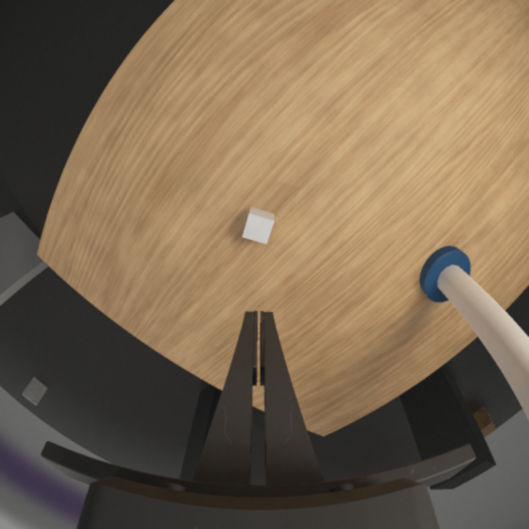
Q1. Follow the gripper's pointing line: does it get within 0.74 cm of the block located at column 259, row 225? Yes or no?
A1. No

Q2. How far apart are the jaw tips and the surface at column 401, row 112 in cm?
A2. 29.8 cm

Q3. How far is the surface at column 339, row 289 displaced sideways from the gripper fingers in cm?
A3. Right: 11.1 cm

